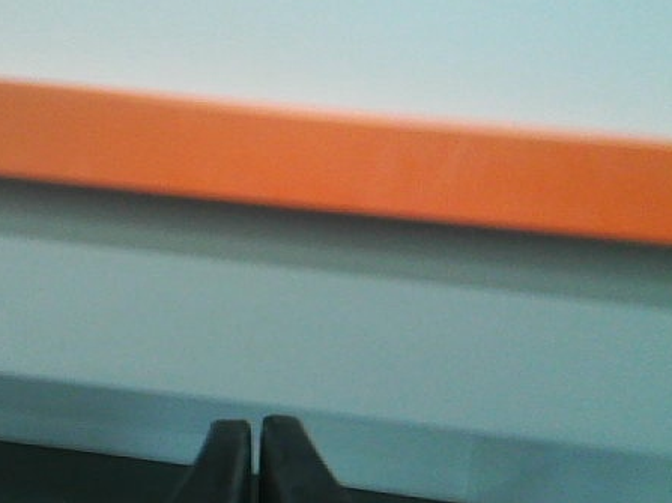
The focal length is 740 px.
What's the straight-line gap from fingertip to the orange bar in meters? about 0.144 meters
